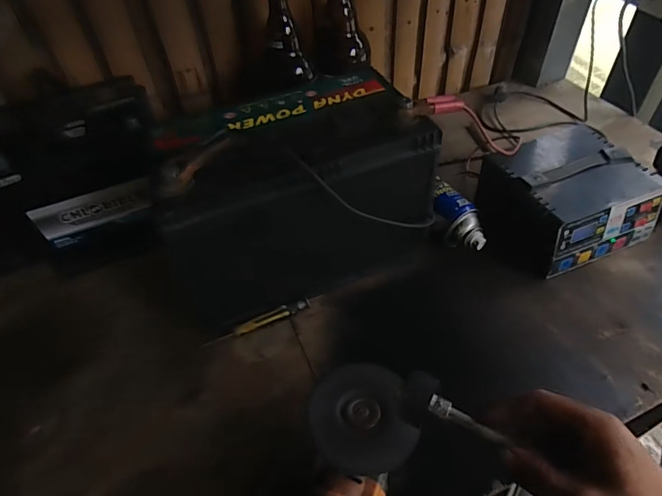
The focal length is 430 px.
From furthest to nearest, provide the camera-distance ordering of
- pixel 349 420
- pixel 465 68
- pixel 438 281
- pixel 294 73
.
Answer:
pixel 465 68
pixel 294 73
pixel 438 281
pixel 349 420

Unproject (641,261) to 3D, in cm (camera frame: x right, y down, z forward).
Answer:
(41.1, 1.8, 56.9)

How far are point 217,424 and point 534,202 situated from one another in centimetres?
45.5

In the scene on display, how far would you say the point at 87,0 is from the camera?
1.883 ft

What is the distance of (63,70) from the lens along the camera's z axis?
0.606m

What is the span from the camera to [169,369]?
51.1 cm

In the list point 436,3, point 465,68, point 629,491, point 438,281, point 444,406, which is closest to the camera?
point 629,491

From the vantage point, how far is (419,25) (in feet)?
2.563

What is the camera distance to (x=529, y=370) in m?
0.496

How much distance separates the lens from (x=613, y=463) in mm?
258

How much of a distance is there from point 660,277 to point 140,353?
665 millimetres

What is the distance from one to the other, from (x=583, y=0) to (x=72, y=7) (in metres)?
0.843

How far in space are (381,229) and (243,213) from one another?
0.182 metres

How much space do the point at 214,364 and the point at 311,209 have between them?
21.8 centimetres

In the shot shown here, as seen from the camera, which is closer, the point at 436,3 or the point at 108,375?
the point at 108,375

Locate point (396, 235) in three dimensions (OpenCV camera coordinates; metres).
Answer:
(0.086, -0.017, 0.566)

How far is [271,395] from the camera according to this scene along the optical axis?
1.573 feet

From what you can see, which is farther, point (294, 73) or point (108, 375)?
point (294, 73)

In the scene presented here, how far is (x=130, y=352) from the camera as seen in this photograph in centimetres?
54.1

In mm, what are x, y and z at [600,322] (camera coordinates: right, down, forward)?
(322, 89, 514)

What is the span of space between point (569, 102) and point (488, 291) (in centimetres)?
51.0

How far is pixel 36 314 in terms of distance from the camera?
0.587 meters

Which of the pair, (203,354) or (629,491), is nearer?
(629,491)
